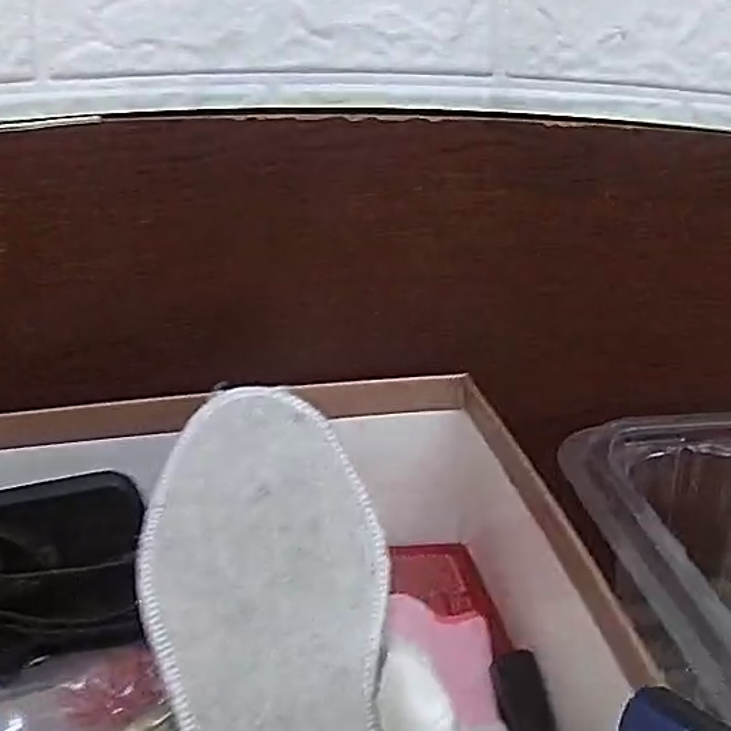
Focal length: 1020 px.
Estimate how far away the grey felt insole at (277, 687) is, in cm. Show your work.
True span ≈ 5.8 cm
Opposite edges: (170, 703), (374, 674)
Span in the image = √((374 - 170)² + (703 - 674)²) = 206 px
Depth = focal length × true span / span in the image = 1020 × 5.8 / 206 = 28.7 cm
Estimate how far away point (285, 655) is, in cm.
28.5
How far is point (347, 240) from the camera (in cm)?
39.6
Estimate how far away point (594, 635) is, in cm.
29.8
